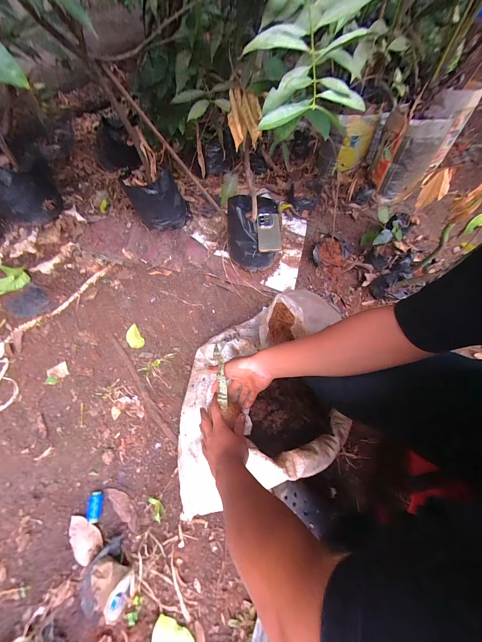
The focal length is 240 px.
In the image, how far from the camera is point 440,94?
3.419 feet

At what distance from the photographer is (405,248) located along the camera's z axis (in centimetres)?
114.3

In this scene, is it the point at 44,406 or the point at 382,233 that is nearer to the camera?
the point at 44,406

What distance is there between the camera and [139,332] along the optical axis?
0.767 m

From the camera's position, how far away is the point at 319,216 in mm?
1132

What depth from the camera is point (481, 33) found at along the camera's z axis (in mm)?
904

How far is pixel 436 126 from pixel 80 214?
5.060ft

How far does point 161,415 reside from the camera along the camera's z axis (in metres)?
0.651

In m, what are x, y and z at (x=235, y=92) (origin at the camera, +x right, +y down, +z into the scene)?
(-0.011, -0.476, 0.502)

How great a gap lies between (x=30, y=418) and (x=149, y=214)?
76.4 centimetres

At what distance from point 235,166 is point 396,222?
0.786 m

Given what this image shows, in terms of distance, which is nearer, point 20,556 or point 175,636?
point 175,636

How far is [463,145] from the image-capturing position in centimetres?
176.9

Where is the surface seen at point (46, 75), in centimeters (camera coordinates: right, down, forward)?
(-106.4, -134.6, 132.2)

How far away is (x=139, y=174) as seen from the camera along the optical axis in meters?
0.912

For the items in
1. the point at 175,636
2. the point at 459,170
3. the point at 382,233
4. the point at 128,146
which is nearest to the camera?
the point at 175,636

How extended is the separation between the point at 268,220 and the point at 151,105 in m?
0.720

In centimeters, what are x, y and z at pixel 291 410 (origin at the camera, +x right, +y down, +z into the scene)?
(13.1, 23.3, 62.6)

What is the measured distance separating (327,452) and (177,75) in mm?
1213

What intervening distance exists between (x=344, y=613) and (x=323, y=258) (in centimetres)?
93.4

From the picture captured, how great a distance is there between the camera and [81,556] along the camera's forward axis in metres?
0.513

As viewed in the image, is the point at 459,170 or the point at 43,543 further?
the point at 459,170

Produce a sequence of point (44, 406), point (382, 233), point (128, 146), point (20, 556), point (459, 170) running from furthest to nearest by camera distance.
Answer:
point (459, 170)
point (128, 146)
point (382, 233)
point (44, 406)
point (20, 556)
